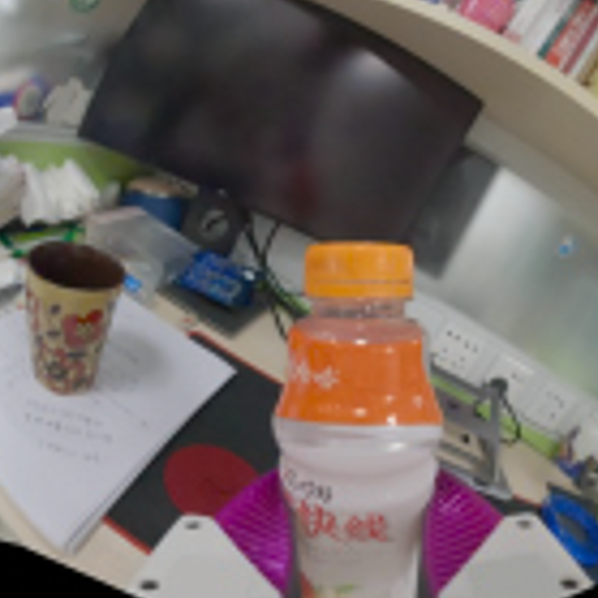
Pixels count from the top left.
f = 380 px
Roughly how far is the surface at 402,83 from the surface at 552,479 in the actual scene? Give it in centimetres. 71.4cm.
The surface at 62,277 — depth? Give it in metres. 0.289m.
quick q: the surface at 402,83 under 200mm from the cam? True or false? False.
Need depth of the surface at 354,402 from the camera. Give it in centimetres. 9.8cm.
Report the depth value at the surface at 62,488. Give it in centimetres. 19.2cm.
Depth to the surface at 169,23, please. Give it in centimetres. 41.8cm.
